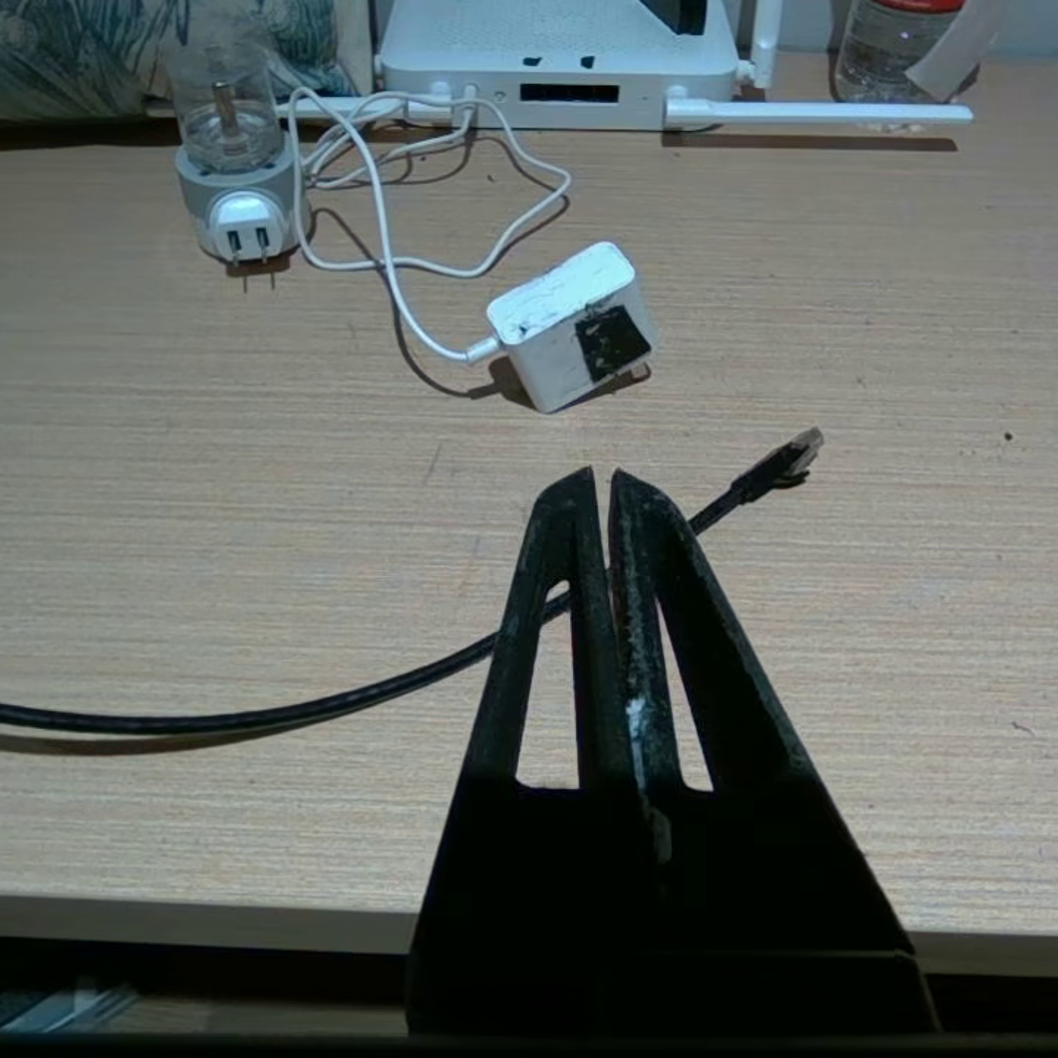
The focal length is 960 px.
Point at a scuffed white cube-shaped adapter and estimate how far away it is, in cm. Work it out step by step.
Position in the image: (573, 328)
Opposite edges: (511, 362), (640, 291)
Size in pixels = sqrt((640 - 511)**2 + (362 - 291)**2) = 147 px
Real size ~ 5.8 cm
Depth = focal length * real size / size in pixels = 960 * 5.8 / 147 = 37.9 cm
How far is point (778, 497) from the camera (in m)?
0.37
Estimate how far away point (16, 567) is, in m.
0.36
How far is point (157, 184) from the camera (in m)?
0.52
